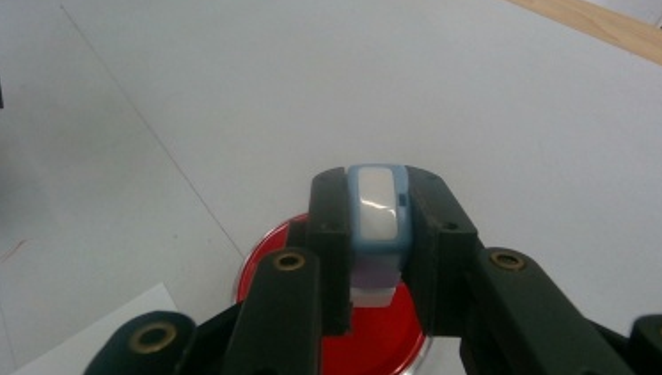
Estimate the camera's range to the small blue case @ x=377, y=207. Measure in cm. 8.7 centimetres
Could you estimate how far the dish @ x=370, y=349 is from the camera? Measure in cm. 13.9 centimetres
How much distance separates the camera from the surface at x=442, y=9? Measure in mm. 311 millimetres
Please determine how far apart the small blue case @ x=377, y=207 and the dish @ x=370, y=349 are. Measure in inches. 2.9 inches
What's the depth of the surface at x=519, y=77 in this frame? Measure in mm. 254 millimetres
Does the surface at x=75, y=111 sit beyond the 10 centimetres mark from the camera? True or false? True
